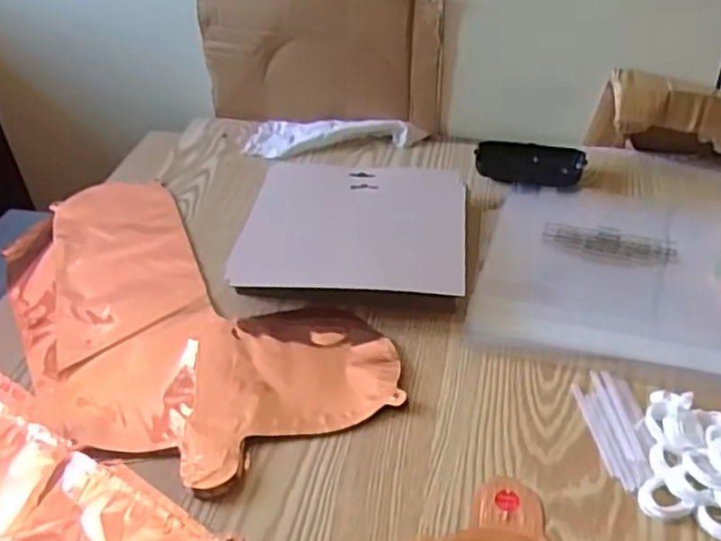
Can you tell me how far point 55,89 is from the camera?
1093mm

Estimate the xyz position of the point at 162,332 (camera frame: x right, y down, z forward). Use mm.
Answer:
(-165, 52, 577)

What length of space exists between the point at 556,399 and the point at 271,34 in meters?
0.531

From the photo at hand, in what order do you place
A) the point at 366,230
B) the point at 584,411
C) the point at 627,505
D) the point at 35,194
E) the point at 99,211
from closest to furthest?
the point at 627,505
the point at 584,411
the point at 366,230
the point at 99,211
the point at 35,194

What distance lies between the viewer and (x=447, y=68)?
2.595 ft

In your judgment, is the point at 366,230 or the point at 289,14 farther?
the point at 289,14

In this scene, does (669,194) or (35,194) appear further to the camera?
(35,194)

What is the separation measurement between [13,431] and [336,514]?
0.802 ft

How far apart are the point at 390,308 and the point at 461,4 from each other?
36.5cm

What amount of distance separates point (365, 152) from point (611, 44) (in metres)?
0.292

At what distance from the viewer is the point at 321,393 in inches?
20.33

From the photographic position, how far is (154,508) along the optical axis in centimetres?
43.8

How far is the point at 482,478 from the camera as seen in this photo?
1.504 ft

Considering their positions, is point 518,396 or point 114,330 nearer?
point 518,396

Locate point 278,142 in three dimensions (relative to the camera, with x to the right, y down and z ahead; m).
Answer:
(-0.097, -0.151, 0.825)

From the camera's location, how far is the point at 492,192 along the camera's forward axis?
0.722 metres

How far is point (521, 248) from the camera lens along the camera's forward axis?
637 millimetres

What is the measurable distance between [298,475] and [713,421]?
0.920 ft

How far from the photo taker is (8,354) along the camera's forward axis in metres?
0.565

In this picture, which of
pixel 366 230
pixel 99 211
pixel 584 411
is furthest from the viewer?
pixel 99 211

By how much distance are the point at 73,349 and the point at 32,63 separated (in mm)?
681

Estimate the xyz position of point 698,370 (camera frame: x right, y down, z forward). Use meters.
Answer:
(0.251, 0.074, 0.522)

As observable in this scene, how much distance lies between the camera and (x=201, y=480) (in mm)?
454
